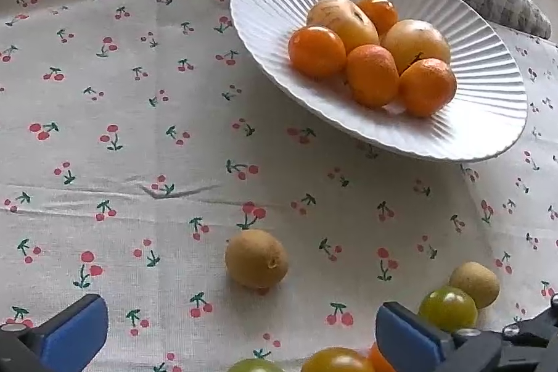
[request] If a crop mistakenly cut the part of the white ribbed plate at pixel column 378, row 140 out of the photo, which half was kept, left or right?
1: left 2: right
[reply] 1: left
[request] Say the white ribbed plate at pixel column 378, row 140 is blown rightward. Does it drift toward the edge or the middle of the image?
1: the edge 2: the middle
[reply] 1: the edge
